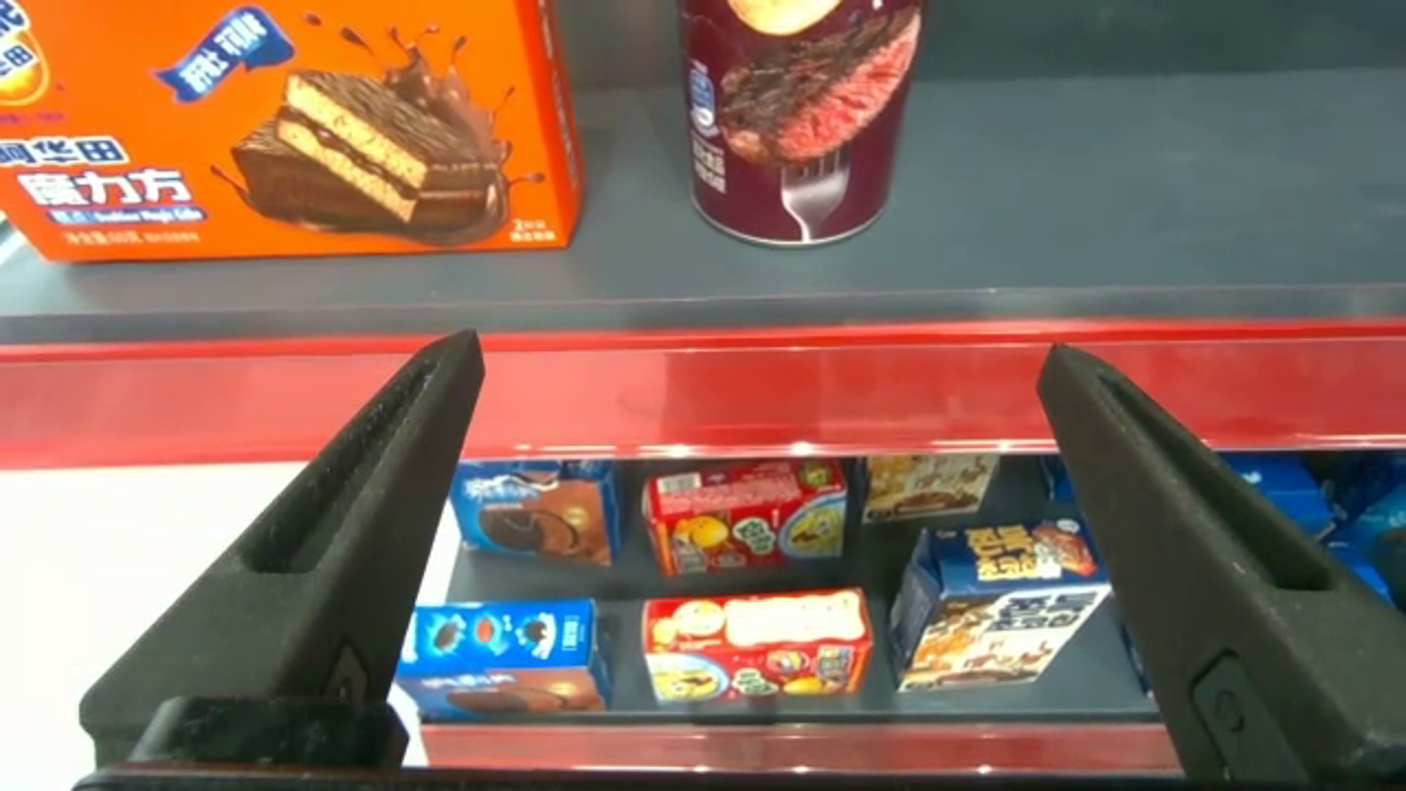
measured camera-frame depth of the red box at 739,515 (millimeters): 544
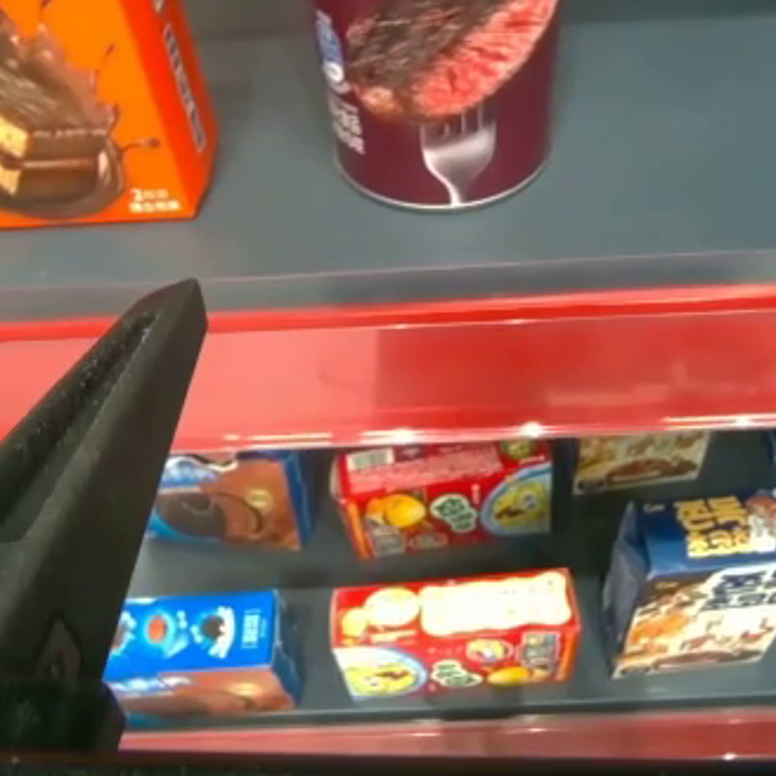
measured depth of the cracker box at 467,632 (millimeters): 464
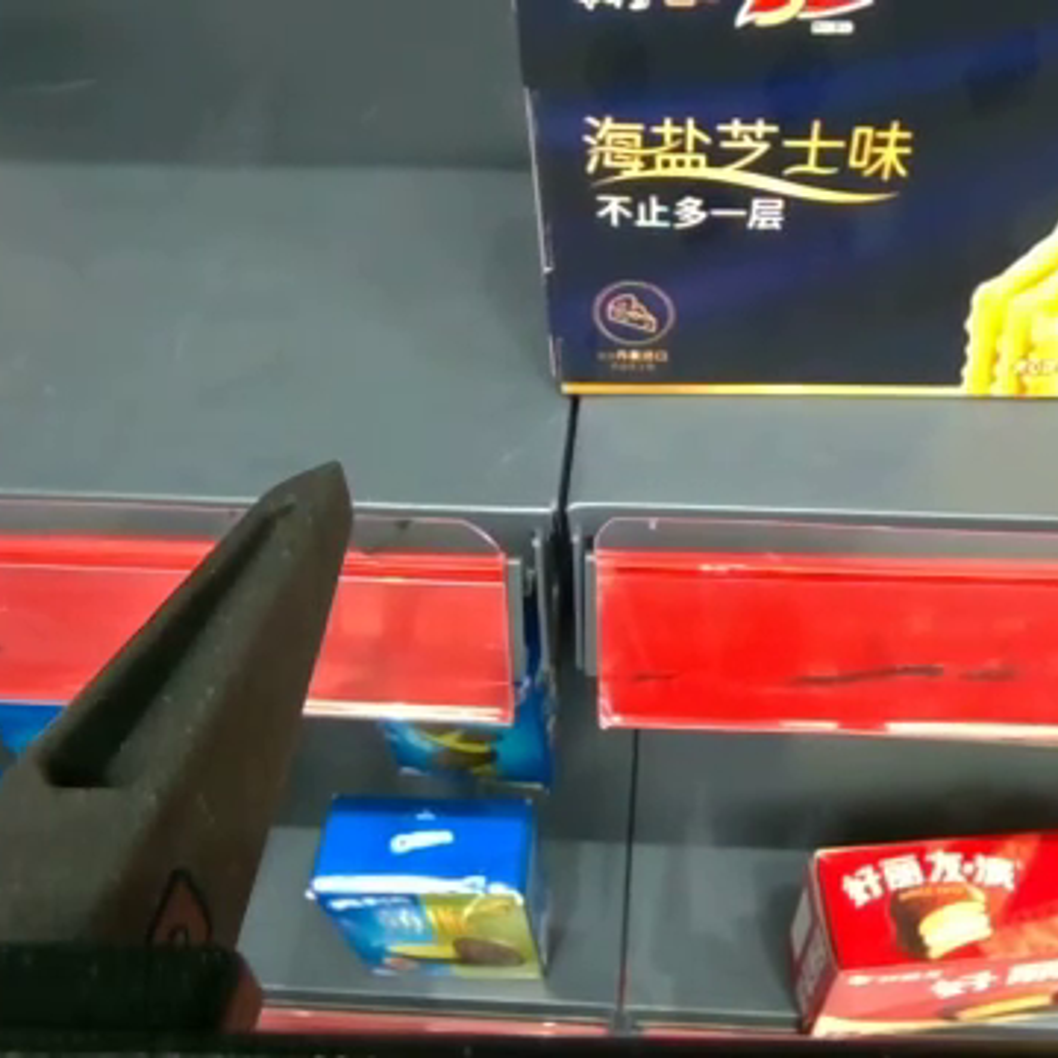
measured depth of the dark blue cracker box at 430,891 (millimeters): 442
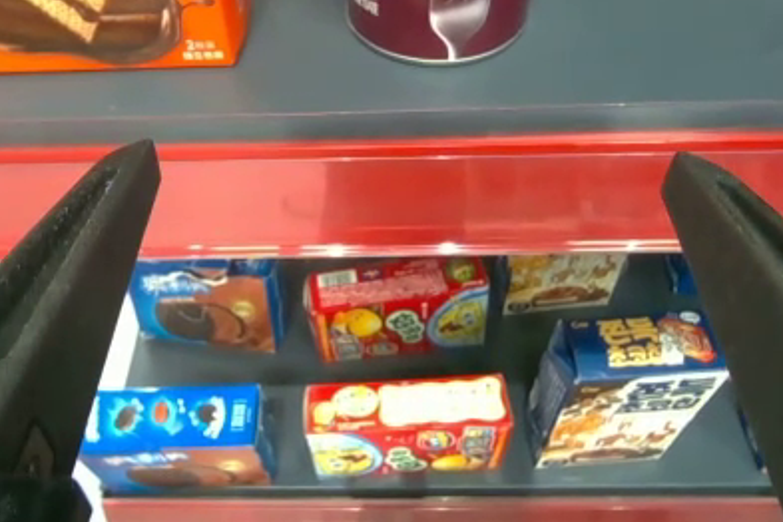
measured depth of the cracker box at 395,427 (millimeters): 470
